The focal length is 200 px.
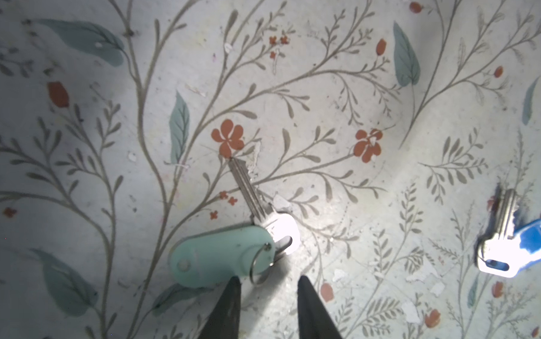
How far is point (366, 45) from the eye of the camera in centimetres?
11.0

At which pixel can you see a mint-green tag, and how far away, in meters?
(220,260), 0.097 meters

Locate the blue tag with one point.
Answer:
(536, 239)

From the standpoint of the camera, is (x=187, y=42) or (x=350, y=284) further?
(x=350, y=284)

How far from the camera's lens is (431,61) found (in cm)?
11.9

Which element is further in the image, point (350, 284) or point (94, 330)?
point (350, 284)

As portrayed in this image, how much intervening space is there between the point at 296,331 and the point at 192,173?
0.10 meters

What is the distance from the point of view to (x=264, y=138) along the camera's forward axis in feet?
0.33

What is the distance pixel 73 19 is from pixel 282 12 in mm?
88

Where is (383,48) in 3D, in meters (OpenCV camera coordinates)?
(0.062, -0.062, 0.112)

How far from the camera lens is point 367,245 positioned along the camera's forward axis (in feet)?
0.38

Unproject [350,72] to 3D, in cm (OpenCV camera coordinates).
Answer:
(4.3, -4.8, 10.8)

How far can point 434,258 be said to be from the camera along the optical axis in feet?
0.42

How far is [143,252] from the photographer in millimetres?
90

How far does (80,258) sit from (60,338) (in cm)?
3.3

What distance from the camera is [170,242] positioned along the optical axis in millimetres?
92

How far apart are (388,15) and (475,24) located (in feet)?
0.20

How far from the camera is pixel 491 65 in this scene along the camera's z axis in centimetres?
13.0
